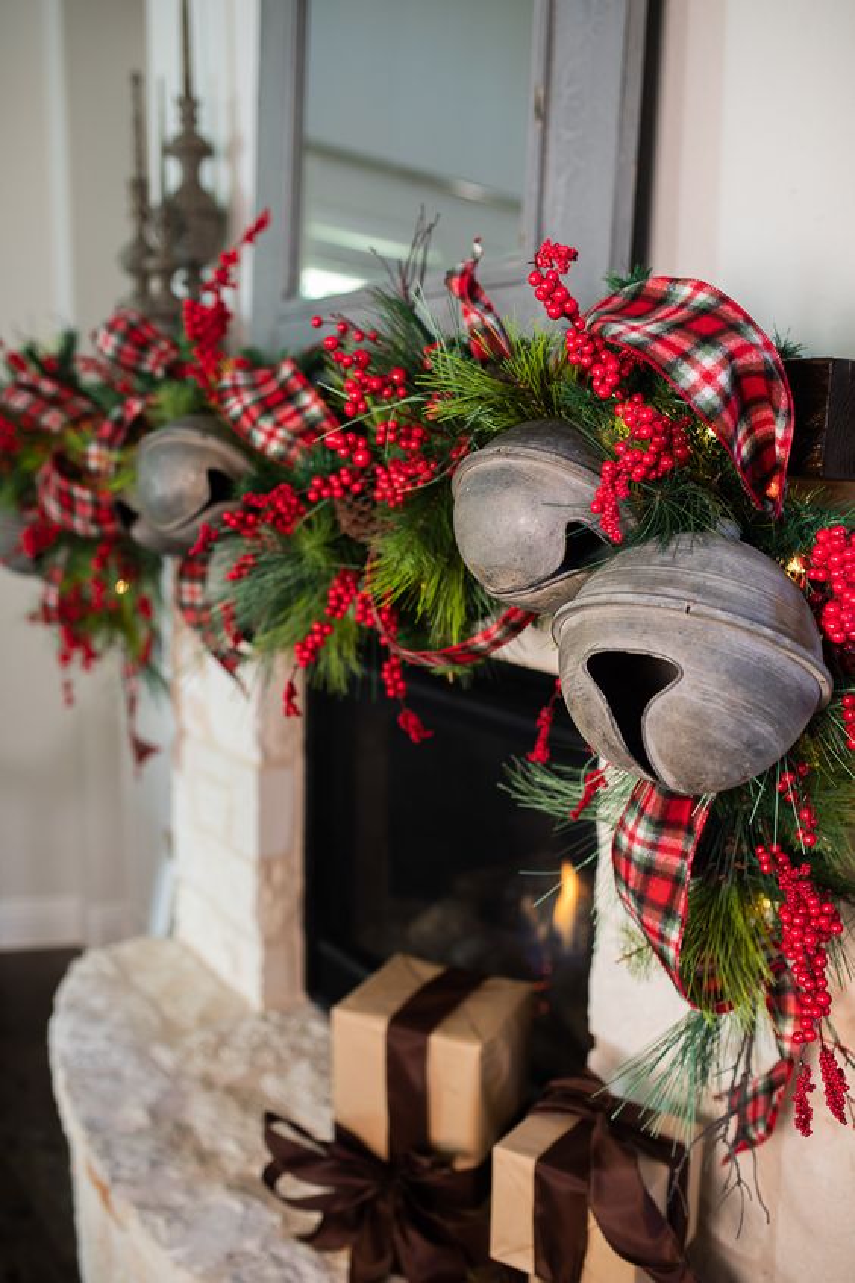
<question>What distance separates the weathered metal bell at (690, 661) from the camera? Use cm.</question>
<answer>90.2 centimetres.</answer>
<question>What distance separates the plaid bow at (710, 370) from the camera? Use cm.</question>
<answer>93.4 centimetres.</answer>
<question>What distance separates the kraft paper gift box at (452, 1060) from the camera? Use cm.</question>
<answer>135.4 centimetres.</answer>
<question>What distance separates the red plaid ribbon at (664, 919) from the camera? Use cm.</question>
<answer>100.8 centimetres.</answer>
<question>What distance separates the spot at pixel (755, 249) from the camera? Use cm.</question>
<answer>113.3 centimetres.</answer>
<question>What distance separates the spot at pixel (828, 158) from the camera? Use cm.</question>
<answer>107.5 centimetres.</answer>
